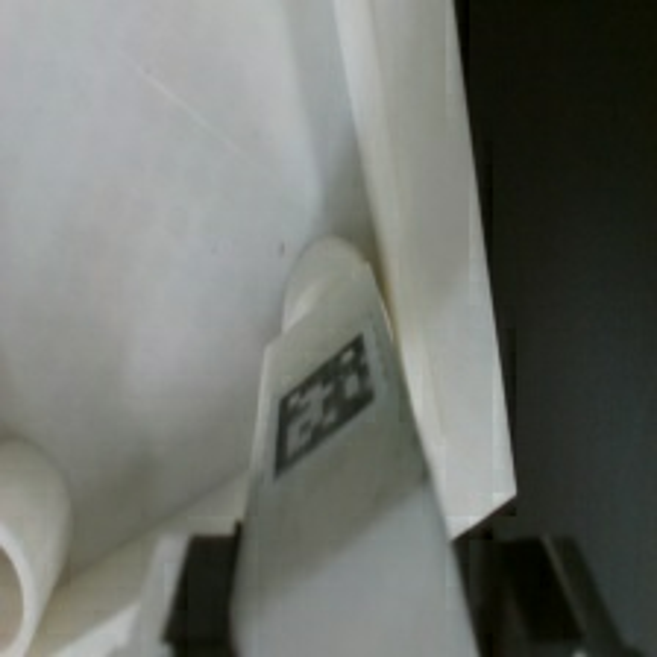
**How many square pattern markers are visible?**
There is one square pattern marker.

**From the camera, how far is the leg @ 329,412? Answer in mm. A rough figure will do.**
91 millimeters or so.

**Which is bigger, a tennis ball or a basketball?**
A basketball.

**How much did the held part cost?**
Can't tell from the photo.

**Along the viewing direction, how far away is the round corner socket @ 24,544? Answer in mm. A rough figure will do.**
Roughly 138 millimeters.

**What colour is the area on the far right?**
The area on the far right is black.

